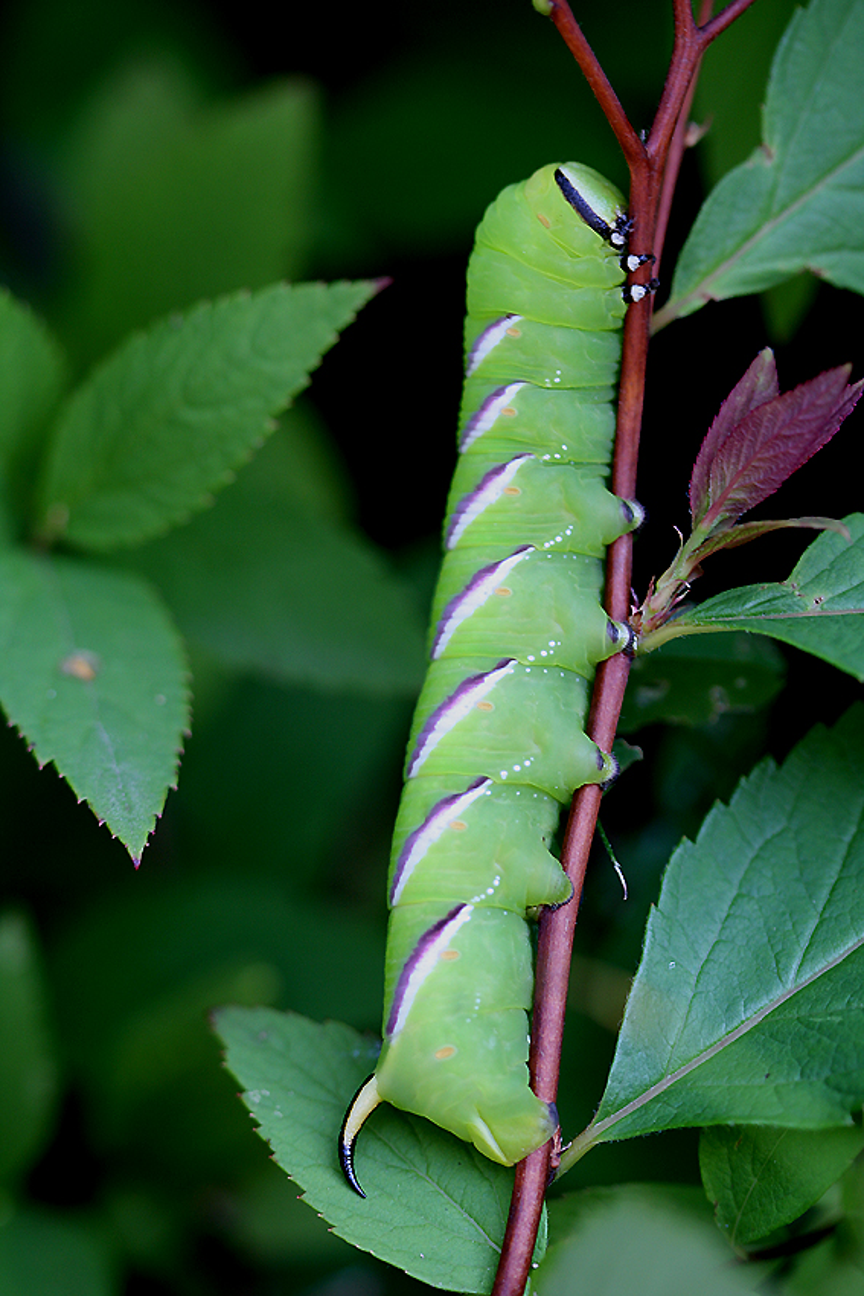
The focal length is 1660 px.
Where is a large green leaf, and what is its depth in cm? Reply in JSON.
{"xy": [183, 410], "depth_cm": 15.3}
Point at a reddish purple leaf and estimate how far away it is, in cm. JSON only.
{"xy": [730, 420], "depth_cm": 11.8}
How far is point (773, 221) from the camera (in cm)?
13.5
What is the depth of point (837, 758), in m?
0.124
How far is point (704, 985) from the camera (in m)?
0.120
